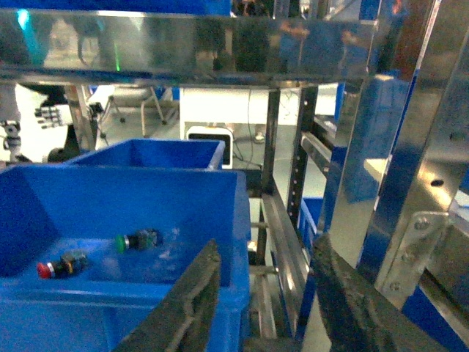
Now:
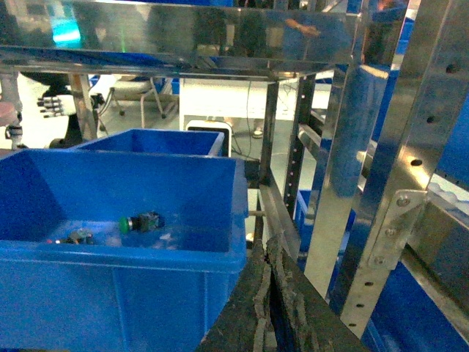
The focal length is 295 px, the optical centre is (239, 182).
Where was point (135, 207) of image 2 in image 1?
[132, 224]
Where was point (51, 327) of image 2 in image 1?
out of view
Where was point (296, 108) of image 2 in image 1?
[298, 114]
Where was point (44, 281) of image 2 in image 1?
[26, 321]
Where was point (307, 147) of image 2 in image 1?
[310, 155]
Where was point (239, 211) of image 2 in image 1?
[241, 234]
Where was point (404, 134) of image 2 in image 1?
[424, 150]
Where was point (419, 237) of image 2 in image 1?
[439, 262]
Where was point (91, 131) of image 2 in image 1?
[88, 142]
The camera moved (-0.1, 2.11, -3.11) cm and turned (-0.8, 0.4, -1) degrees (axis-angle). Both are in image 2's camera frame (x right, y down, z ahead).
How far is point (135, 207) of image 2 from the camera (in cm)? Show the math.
Same point in image 1: (132, 224)
Lens distortion: small
Corrected for the turn = (132, 224) rotated by (0.8, -0.4, 1) degrees = (129, 218)
Shift in y = 218 - 207 = 11 px
Pixels from centre = 218 - 182 = 36 px
Depth = (focal length * move down - pixels from centre * move ahead) / shift = (295 * 2.11 - 36 * (-3.11)) / 11 = (622.45 - (-111.96)) / 11 = 734.41 / 11 = 66.8 cm
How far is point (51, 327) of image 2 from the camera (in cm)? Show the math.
Same point in image 1: out of view, so can't triangulate
Depth ≈ 35.1 cm
